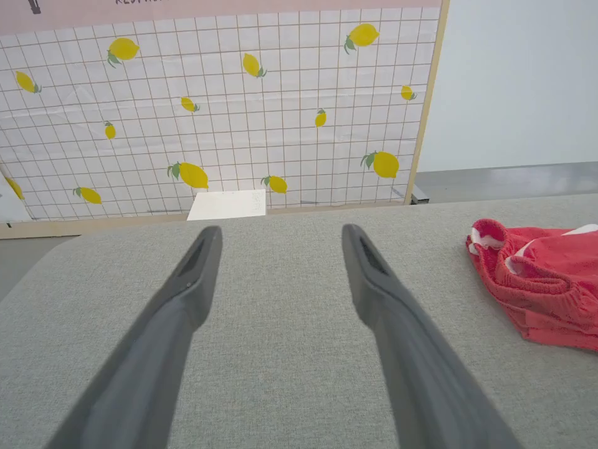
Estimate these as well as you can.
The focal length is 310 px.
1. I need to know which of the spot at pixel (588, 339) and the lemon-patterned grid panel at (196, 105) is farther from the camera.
The lemon-patterned grid panel at (196, 105).
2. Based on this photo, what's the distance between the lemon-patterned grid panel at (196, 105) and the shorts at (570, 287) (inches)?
32.3 in.
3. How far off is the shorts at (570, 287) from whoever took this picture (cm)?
25.3 cm.
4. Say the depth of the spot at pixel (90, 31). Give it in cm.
66.0 cm.
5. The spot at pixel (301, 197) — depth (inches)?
39.3 in.
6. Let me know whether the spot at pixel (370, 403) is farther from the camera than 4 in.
Yes.
